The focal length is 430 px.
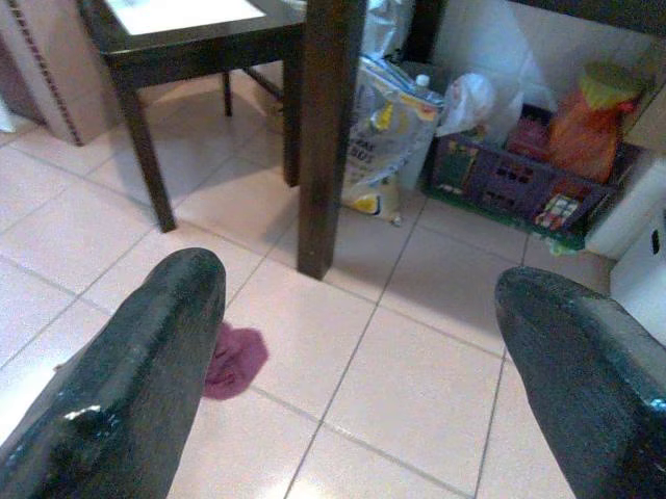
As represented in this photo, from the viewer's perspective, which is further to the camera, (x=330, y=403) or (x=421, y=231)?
(x=421, y=231)

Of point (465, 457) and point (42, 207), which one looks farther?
point (42, 207)

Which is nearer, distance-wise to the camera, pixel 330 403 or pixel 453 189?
pixel 330 403

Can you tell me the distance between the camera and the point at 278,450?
713 mm

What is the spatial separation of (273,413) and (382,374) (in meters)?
0.22

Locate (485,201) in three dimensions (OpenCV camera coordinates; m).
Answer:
(0.389, -0.125, 1.114)

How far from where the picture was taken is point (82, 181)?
104.9cm

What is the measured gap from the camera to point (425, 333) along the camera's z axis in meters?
0.88

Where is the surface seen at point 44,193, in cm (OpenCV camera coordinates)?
(-70.4, -13.2, 100.9)

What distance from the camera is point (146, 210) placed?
1008 mm

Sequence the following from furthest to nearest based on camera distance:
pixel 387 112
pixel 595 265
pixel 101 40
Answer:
pixel 595 265
pixel 387 112
pixel 101 40

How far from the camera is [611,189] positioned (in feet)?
3.12

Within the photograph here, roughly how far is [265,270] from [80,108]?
0.67 meters

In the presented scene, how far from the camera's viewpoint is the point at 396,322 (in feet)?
2.91

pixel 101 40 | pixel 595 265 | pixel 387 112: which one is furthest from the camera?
pixel 595 265

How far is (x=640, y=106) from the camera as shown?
0.85 meters

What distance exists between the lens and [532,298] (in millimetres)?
87

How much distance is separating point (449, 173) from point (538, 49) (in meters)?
0.37

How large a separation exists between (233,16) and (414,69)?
0.47 meters

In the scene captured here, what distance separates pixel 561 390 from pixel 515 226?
1.11m

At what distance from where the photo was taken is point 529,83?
3.652 ft

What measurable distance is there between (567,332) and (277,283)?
2.836 ft

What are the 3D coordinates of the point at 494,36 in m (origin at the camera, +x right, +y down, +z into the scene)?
(0.400, -0.540, 1.072)
